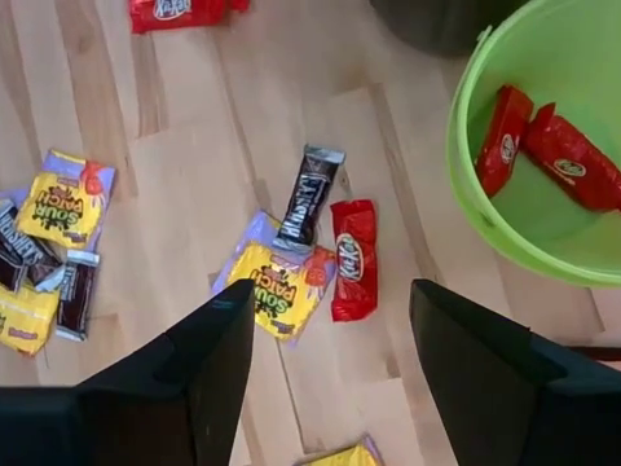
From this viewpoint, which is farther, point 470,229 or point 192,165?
point 192,165

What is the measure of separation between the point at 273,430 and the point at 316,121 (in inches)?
9.75

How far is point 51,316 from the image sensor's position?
36.2 centimetres

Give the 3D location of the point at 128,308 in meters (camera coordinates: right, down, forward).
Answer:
(-0.155, 0.065, 0.356)

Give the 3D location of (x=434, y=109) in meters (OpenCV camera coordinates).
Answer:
(0.094, -0.094, 0.321)

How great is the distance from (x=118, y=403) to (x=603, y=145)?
348 millimetres

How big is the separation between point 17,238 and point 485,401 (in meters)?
0.405

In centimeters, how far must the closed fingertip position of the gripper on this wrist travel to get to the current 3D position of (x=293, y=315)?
22.4

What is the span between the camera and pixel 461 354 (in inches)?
3.18

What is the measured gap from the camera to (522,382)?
0.207 ft

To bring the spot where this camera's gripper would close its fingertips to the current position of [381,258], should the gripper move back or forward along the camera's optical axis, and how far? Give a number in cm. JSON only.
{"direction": "forward", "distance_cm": 21.4}

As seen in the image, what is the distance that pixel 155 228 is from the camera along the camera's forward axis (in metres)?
0.355

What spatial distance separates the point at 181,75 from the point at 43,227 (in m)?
0.176

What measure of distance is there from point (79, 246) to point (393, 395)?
11.37 inches

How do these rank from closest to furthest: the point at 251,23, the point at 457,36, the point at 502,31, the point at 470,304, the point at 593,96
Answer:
the point at 470,304 → the point at 502,31 → the point at 593,96 → the point at 457,36 → the point at 251,23

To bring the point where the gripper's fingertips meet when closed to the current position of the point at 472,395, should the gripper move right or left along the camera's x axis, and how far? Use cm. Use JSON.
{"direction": "right", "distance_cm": 2.1}

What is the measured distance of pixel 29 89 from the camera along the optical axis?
1.251 ft

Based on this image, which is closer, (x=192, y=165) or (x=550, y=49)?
(x=550, y=49)

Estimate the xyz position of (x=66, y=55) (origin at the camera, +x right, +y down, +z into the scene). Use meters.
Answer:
(-0.222, -0.162, 0.376)

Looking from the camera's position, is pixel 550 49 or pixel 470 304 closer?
pixel 470 304

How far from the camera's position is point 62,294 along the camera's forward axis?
0.358 meters

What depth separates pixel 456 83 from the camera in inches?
12.55

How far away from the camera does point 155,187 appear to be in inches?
14.03

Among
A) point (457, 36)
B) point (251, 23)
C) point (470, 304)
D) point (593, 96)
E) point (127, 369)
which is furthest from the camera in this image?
point (251, 23)

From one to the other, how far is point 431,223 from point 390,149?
0.065 meters

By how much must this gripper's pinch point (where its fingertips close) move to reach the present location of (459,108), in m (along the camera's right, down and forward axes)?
(0.064, -0.079, 0.097)

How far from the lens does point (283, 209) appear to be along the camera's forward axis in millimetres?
338
